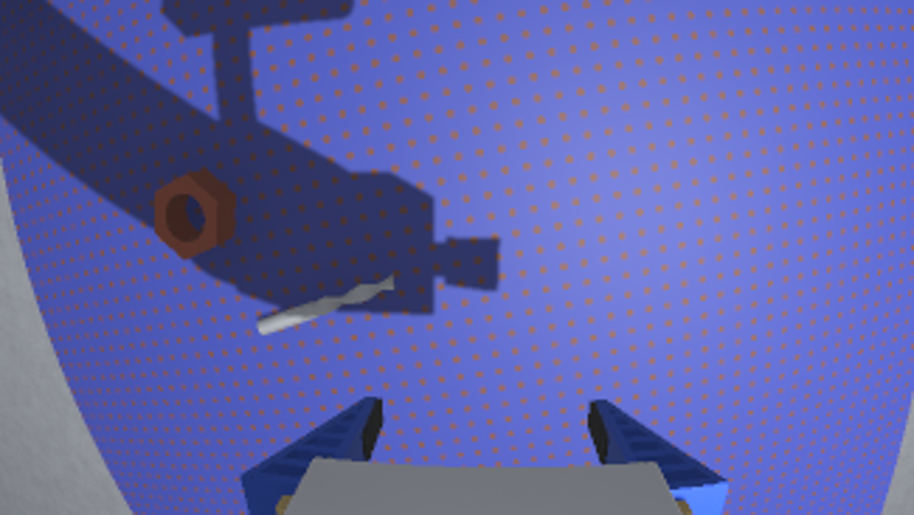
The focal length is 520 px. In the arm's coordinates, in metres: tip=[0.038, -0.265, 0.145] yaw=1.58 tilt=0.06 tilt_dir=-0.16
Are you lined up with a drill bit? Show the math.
Drill bit: pixel (322, 308)
Where the gripper would land: (489, 300)
Error right in the picture ≈ -0.084 m
Error up in the picture ≈ -0.004 m
Picture right, in the arm's axes = (cos(yaw), sin(yaw)) = (cos(1.58), sin(1.58)) = (-0.009, 1.000)
Picture up, in the arm's axes = (-sin(yaw), cos(yaw)) = (-1.000, -0.009)
Move = error right × picture right + error up × picture up = -0.084 × (-0.009, 1.000) + (-0.004) × (-1.000, -0.009) = (0.005, -0.084) m
New position = tip + move = (0.038, -0.265) + (0.005, -0.084) = (0.043, -0.349) m
Distance to move = √(0.005² + (-0.084)²) = 0.084 m
Lined up (within 0.02 m)? 0.084 ≥ 0.02, so no
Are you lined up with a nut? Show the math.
Nut: pixel (178, 218)
Where the gripper would land: (489, 300)
Error right in the picture ≈ -0.163 m
Error up in the picture ≈ 0.042 m
Picture right, in the arm's axes = (cos(yaw), sin(yaw)) = (cos(1.58), sin(1.58)) = (-0.009, 1.000)
Picture up, in the arm's axes = (-sin(yaw), cos(yaw)) = (-1.000, -0.009)
Move = error right × picture right + error up × picture up = -0.163 × (-0.009, 1.000) + 0.042 × (-1.000, -0.009) = (-0.041, -0.163) m
New position = tip + move = (0.038, -0.265) + (-0.041, -0.163) = (-0.003, -0.428) m
Distance to move = √((-0.041)² + (-0.163)²) = 0.168 m
Lined up (within 0.02 m)? 0.168 ≥ 0.02, so no
